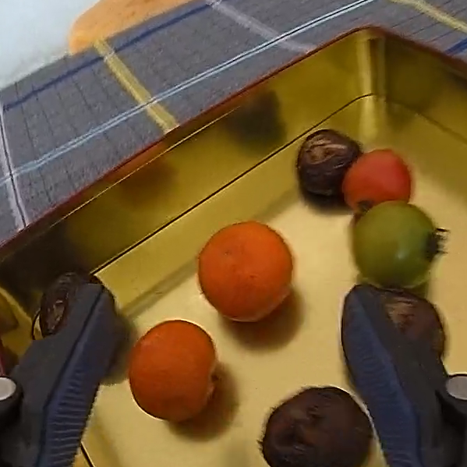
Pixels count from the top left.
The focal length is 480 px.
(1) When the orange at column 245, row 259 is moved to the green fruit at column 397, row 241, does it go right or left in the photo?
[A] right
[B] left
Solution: A
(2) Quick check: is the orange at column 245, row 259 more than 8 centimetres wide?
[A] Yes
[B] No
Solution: B
